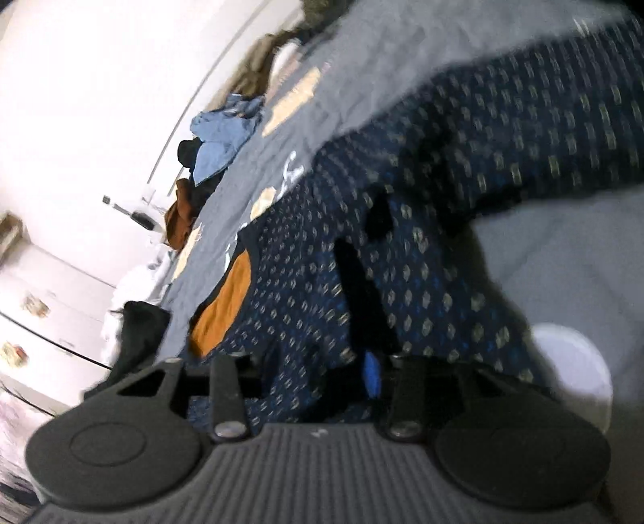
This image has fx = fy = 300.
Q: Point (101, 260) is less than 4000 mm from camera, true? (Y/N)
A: Y.
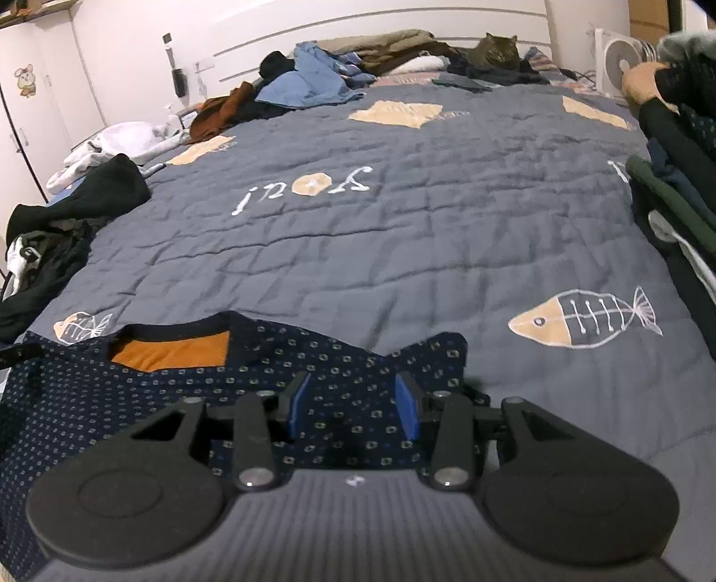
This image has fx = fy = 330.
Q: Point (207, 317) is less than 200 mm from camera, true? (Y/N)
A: N.
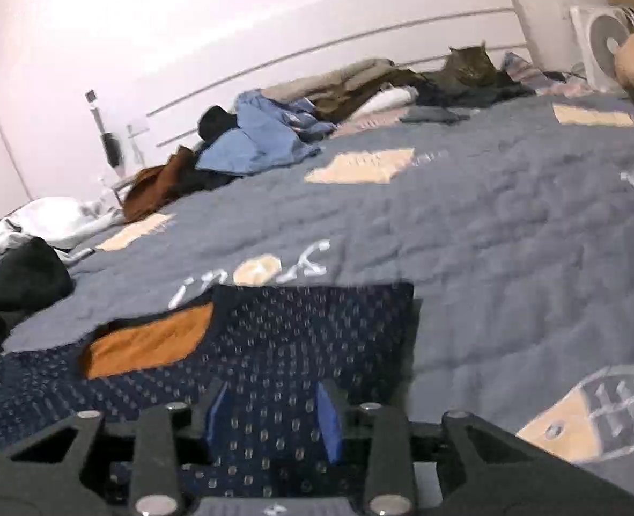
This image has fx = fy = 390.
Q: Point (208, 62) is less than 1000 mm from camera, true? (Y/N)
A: N.
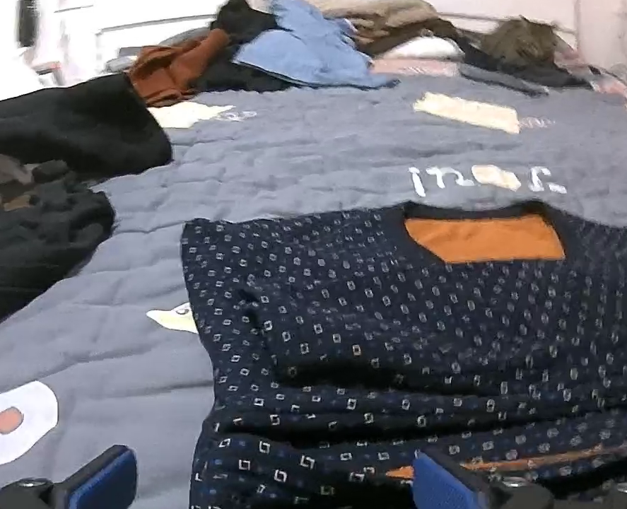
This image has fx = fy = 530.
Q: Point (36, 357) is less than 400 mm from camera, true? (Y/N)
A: Y.
